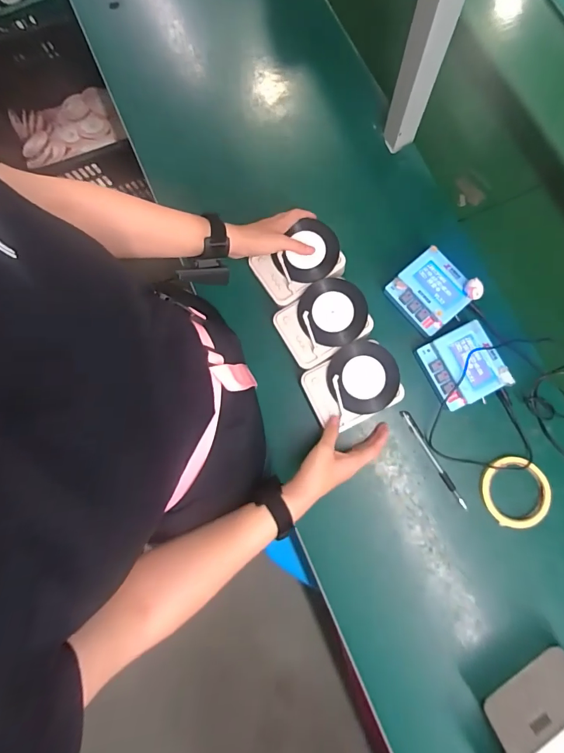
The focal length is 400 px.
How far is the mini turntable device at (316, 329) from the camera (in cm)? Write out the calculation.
Endpoints: (284, 343), (364, 295)
Physical size ≈ 13.8 cm
Size in the image = √((364 − 284)² + (343 − 295)²) = 93 px
Distance from the camera = focal length × physical size / size in the image = 400 × 13.8 / 93 = 59.4 cm
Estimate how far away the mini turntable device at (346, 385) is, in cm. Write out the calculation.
Endpoints: (311, 408), (395, 361)
Physical size ≈ 13.6 cm
Size in the image = √((395 − 311)² + (408 − 361)²) = 96 px
Distance from the camera = focal length × physical size / size in the image = 400 × 13.6 / 96 = 56.7 cm
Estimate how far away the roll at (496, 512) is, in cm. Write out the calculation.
Endpoints: (515, 455), (515, 529)
Physical size ≈ 10.5 cm
Size in the image = 529 − 455 = 74 px
Distance from the camera = focal length × physical size / size in the image = 400 × 10.5 / 74 = 56.8 cm
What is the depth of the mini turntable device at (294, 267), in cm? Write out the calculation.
Endpoints: (264, 288), (336, 236)
Physical size ≈ 13.5 cm
Size in the image = √((336 − 264)² + (288 − 236)²) = 89 px
Distance from the camera = focal length × physical size / size in the image = 400 × 13.5 / 89 = 60.7 cm
